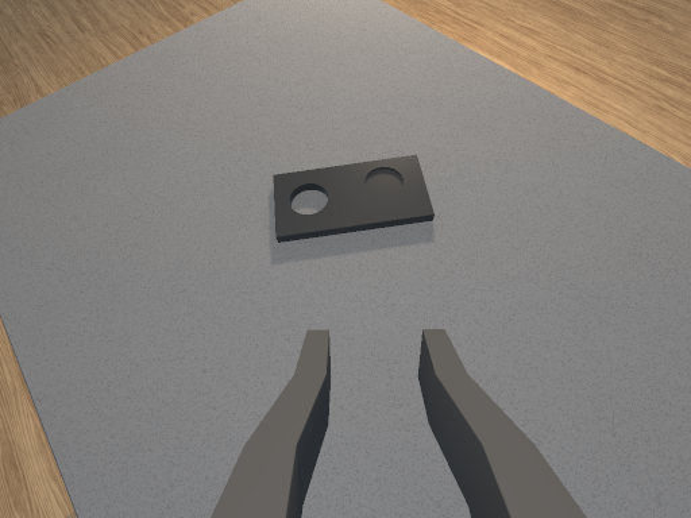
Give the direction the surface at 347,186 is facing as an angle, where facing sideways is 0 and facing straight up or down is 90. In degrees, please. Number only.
90
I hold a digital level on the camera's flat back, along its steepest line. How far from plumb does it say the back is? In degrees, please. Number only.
61
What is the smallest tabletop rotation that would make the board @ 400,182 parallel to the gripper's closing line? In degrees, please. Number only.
7
